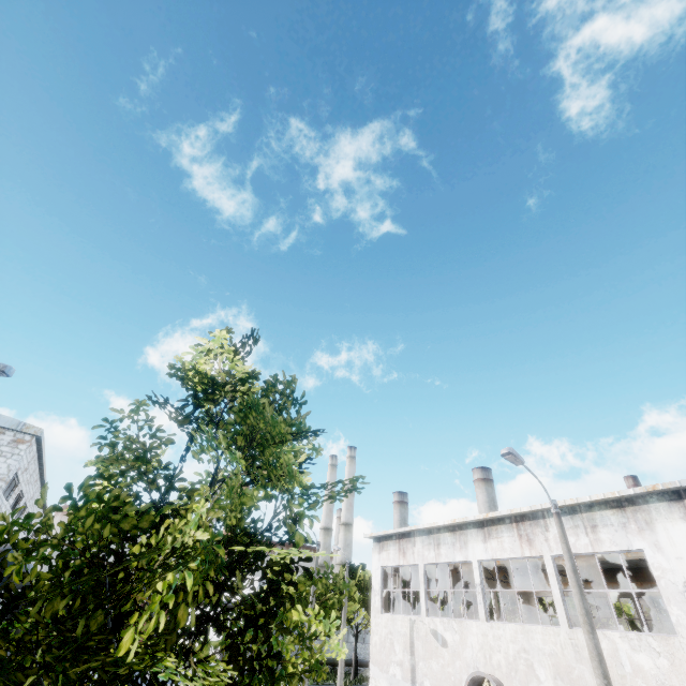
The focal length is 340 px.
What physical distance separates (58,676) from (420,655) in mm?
22402

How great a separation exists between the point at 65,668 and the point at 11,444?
20147 millimetres

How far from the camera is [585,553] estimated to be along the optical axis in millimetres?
15023

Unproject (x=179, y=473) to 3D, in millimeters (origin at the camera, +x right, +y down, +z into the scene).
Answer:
(-2199, 1752, 4613)

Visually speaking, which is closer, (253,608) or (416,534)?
(253,608)

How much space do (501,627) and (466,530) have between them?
4485 mm

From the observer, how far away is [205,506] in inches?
135

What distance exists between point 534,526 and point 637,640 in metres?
4.96

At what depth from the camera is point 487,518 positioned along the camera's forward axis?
18.9 m

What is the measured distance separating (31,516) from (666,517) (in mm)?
19126

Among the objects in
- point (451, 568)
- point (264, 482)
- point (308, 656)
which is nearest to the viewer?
point (264, 482)

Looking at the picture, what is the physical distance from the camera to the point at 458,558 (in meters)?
19.6

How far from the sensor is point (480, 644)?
16.8 meters

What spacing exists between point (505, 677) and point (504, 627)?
1814 mm

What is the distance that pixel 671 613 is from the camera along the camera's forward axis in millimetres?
12172

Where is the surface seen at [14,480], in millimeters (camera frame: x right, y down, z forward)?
(-18124, 7598, 18922)

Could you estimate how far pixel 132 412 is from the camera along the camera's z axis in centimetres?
467

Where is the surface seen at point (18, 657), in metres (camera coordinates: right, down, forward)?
(-2.96, 2.87, 3.13)

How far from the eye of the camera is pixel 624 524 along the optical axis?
14.2 m

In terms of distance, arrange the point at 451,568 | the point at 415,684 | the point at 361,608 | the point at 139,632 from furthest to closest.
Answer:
the point at 361,608
the point at 451,568
the point at 415,684
the point at 139,632

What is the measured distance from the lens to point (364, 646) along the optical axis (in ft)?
142

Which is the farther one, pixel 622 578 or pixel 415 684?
pixel 622 578

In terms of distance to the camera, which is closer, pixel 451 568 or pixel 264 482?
pixel 264 482
